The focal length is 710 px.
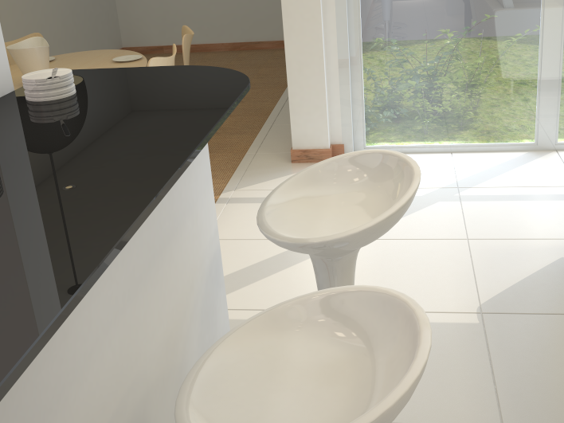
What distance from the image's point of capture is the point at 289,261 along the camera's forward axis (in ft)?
11.7

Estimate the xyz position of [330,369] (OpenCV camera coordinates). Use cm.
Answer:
(9, 28, 129)

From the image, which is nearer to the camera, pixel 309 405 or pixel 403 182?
pixel 309 405

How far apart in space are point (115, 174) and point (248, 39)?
7740mm

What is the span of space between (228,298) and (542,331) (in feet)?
4.52

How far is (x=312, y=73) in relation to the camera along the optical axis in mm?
4625

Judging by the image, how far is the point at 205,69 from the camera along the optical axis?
2.21 meters

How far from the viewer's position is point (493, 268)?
3.35 m

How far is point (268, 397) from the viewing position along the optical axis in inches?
48.7

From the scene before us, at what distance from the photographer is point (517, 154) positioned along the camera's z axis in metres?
4.70

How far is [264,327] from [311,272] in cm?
206

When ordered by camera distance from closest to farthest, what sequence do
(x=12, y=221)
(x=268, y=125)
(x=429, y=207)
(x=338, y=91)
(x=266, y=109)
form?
(x=12, y=221) < (x=429, y=207) < (x=338, y=91) < (x=268, y=125) < (x=266, y=109)

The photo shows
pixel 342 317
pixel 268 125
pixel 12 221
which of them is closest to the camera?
pixel 12 221

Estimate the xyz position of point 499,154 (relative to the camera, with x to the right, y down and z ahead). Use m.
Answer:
(1.48, -0.39, 4.74)

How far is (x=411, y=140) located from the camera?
16.0ft

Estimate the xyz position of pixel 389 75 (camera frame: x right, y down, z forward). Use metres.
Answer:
(0.73, -0.92, 4.70)

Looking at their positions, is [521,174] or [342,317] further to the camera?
[521,174]

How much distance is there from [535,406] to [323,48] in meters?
2.78

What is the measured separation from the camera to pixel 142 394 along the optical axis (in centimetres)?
149

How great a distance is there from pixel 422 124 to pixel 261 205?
3.08m

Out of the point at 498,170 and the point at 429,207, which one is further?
the point at 498,170

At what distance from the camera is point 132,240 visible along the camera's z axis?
143 cm

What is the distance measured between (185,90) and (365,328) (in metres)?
0.95
